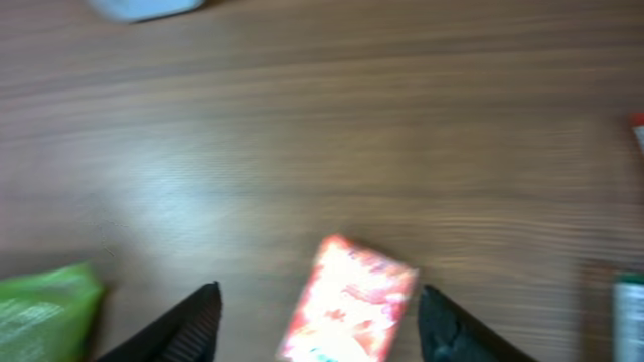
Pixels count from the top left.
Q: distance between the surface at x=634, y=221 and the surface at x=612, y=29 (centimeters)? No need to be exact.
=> 12 centimetres
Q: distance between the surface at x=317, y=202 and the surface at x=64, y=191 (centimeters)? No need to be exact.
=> 21 centimetres
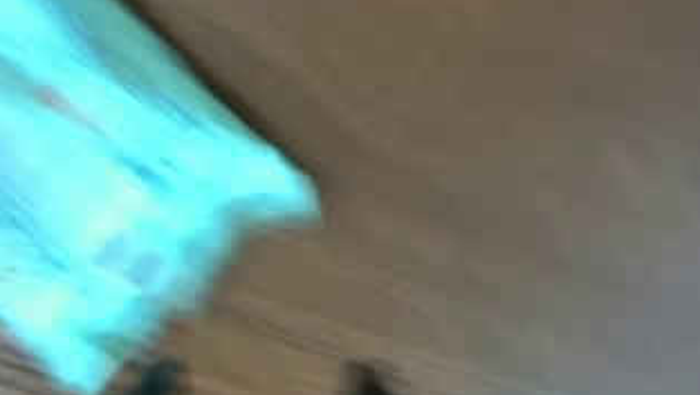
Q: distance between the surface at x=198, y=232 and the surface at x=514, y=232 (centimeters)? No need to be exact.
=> 8 centimetres
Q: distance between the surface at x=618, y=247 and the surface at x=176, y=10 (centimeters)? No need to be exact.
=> 13 centimetres
